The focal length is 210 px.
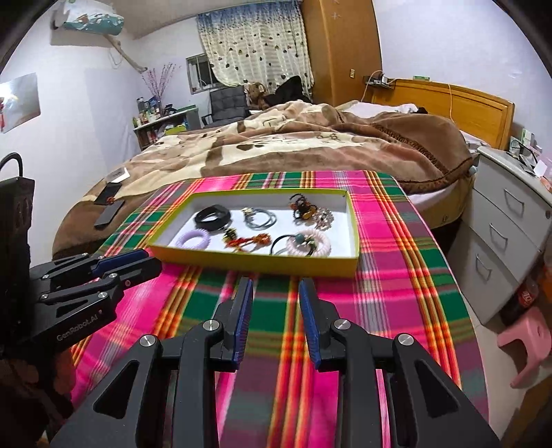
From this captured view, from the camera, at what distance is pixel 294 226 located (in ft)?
1.015

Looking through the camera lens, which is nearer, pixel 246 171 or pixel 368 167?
pixel 368 167

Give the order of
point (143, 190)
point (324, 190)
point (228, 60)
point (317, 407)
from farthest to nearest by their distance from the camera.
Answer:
1. point (228, 60)
2. point (143, 190)
3. point (324, 190)
4. point (317, 407)

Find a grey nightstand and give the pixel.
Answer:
[507, 220]

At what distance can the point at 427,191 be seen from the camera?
1.803 ft

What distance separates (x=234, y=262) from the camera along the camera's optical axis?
24.4 centimetres

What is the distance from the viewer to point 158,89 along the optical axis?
6.594 ft

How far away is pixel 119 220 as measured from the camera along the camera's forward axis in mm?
550

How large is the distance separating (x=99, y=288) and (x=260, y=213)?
27.3cm

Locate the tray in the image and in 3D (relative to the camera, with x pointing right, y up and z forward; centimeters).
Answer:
(255, 263), at (-2.2, -3.7, 23.8)

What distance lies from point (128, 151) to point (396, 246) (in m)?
2.580

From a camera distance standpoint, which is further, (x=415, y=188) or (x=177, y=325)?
(x=415, y=188)

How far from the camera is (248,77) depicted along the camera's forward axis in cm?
211.2

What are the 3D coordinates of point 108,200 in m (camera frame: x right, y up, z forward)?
(-0.653, 0.120, 0.643)

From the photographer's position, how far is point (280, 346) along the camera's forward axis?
0.569 feet

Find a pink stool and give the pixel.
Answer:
(528, 337)

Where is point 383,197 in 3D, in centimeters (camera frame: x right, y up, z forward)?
(20.1, 6.2, 35.5)

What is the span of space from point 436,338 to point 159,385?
226 millimetres

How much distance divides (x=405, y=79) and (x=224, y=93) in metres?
2.000

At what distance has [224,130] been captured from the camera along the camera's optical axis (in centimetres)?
122.3
